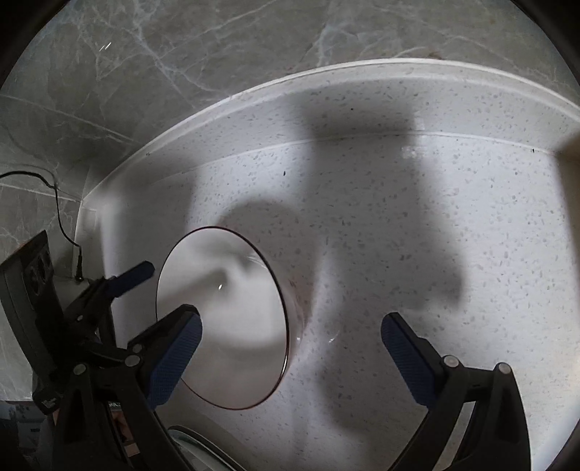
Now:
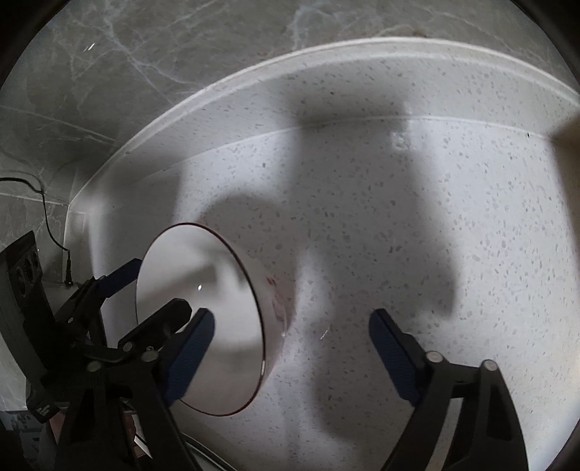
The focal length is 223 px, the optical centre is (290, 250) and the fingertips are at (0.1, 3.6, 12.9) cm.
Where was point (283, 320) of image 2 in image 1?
[302, 321]
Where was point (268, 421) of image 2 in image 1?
[278, 418]
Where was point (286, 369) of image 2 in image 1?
[299, 368]
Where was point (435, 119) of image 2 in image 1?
[446, 136]
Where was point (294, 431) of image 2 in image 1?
[303, 428]
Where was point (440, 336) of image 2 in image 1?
[445, 339]
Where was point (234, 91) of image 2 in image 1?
[259, 102]
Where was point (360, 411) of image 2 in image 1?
[367, 409]
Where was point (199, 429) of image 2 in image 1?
[207, 425]
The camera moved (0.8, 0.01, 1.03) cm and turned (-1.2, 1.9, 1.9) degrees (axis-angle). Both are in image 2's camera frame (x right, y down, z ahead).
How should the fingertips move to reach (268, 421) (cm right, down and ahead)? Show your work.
Match in image 1: (278, 418)
Lens distortion: too large to triangulate
Estimated depth ≈ 14.6 cm
Right of the camera ≈ -1.8 cm
Down from the camera ≈ 14.3 cm
Offset = (right, down, depth) - fingertips = (-1.8, 14.3, 14.6) - (0.1, 3.6, 12.9) = (-1.9, 10.7, 1.7) cm
Is that point where the fingertips would close? no
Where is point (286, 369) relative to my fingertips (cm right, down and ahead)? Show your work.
Match in image 1: (299, 368)
Lens distortion: too large to triangulate
Estimated depth ≈ 14.7 cm
Right of the camera ≈ -0.3 cm
Down from the camera ≈ 8.7 cm
Offset = (right, down, depth) - fingertips = (-0.3, 8.7, 14.7) - (0.1, 3.6, 12.9) = (-0.4, 5.1, 1.8) cm
Is that point where the fingertips would close? no
